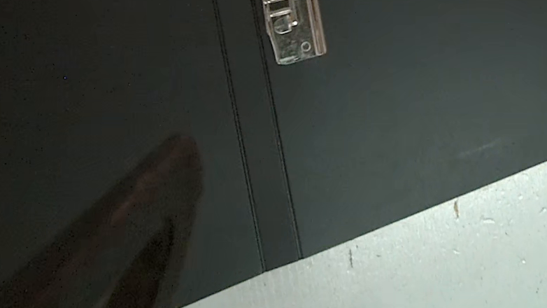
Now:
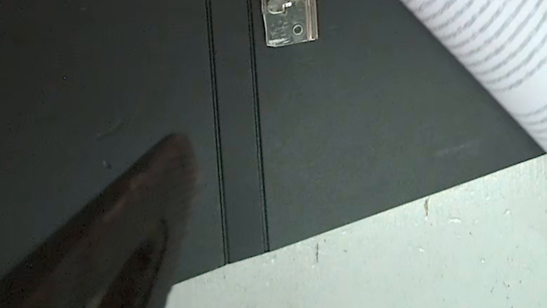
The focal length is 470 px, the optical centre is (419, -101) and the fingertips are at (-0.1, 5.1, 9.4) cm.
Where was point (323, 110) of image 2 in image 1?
[340, 121]
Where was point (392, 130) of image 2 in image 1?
[411, 135]
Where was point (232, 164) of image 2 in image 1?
[259, 177]
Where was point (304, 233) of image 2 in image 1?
[335, 239]
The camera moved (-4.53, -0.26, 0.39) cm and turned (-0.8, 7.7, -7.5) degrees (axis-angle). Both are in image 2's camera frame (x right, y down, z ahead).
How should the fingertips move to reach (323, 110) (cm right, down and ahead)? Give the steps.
In image 1: (340, 121)
Lens distortion: small
With the camera's turn undone = (340, 121) rotated by (0.8, -7.7, 7.5) degrees = (245, 104)
Disparity in x = 245 − 323 = -78 px
Pixels from centre = 245 − 419 = -174 px
Depth = (focal length × move right − pixels from centre × move ahead) ÷ disparity = (470 × (-4.53) − (-174) × 0.39) ÷ (-78) = (-2129.1 − (-67.86)) ÷ (-78) = -2061.24 ÷ (-78) = 26.4 cm
Right of the camera ≈ -5.4 cm
Down from the camera ≈ 11.1 cm
Offset = (right, down, depth) − fingertips = (-5.4, 11.1, 26.4) − (-0.1, 5.1, 9.4) = (-5.3, 6.0, 17.0) cm
Would the fingertips close on that exact spot? no
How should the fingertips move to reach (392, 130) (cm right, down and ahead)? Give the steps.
In image 1: (411, 135)
Lens distortion: small
With the camera's turn undone = (411, 135) rotated by (0.8, -7.7, 7.5) degrees = (317, 123)
Disparity in x = 317 − 392 = -75 px
Pixels from centre = 317 − 419 = -102 px
Depth = (focal length × move right − pixels from centre × move ahead) ÷ disparity = (470 × (-4.53) − (-102) × 0.39) ÷ (-75) = (-2129.1 − (-39.78)) ÷ (-75) = -2089.32 ÷ (-75) = 27.9 cm
Right of the camera ≈ -1.6 cm
Down from the camera ≈ 12.8 cm
Offset = (right, down, depth) − fingertips = (-1.6, 12.8, 27.9) − (-0.1, 5.1, 9.4) = (-1.5, 7.7, 18.5) cm
Would the fingertips close on that exact spot? no
